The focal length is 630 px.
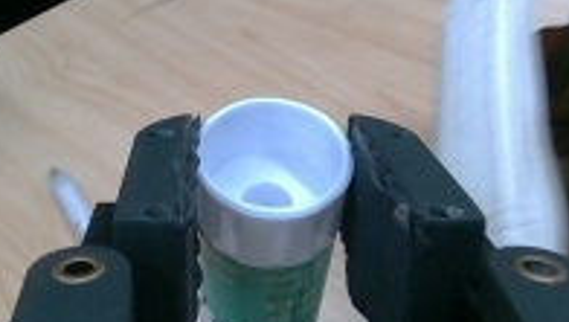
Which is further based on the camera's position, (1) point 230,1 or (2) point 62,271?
(1) point 230,1

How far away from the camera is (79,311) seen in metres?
0.061

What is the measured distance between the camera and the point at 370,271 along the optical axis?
0.290 feet

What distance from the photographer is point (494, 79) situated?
0.662ft

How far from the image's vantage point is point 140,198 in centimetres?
7.6

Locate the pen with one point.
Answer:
(71, 201)

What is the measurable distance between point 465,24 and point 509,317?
18.3cm

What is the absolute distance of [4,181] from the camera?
353 millimetres

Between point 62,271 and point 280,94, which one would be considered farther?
point 280,94

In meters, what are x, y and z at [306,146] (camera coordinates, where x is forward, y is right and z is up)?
(0.101, 0.003, 0.002)

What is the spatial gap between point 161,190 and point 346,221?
0.032 m

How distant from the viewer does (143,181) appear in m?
0.080

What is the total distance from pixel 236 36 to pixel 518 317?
0.394 metres

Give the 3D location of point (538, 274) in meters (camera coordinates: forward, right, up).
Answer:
(0.073, 0.028, -0.012)

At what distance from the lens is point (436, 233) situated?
0.075 meters

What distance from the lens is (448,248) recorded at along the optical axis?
7.6 centimetres

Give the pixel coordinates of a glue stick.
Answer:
[265,262]

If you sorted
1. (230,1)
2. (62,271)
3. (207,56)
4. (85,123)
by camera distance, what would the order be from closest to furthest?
1. (62,271)
2. (85,123)
3. (207,56)
4. (230,1)

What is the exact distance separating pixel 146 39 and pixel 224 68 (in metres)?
0.077
